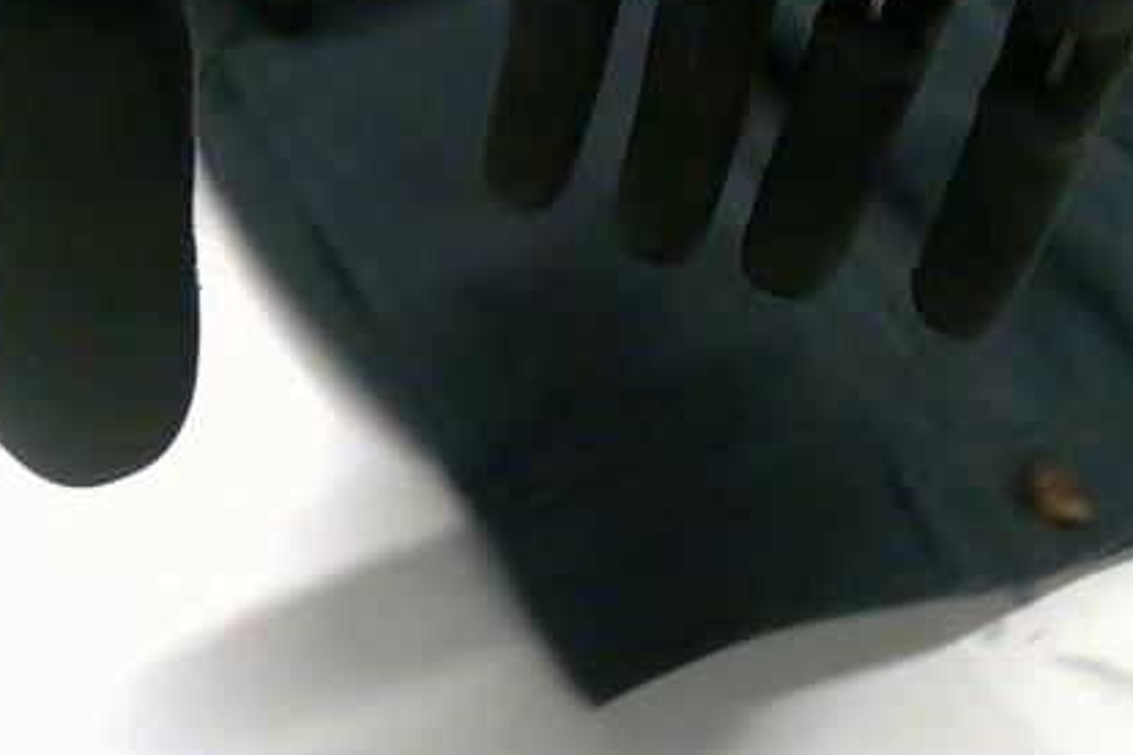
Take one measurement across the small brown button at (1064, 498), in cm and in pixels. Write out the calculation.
Physical size ≈ 2.0 cm
Edge pixels: (1022, 481), (1093, 510)
Size in pixels = √((1093 - 1022)² + (510 - 481)²) = 77 px
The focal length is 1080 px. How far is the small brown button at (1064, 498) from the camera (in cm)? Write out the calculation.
Distance from the camera = focal length × physical size / size in pixels = 1080 × 2.0 / 77 = 28.1 cm
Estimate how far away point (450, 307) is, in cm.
25.8
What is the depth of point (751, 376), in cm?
26.7
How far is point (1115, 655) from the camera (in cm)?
24.0
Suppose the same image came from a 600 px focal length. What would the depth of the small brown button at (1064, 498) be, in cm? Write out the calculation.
Distance from the camera = focal length × physical size / size in pixels = 600 × 2.0 / 77 = 15.6 cm
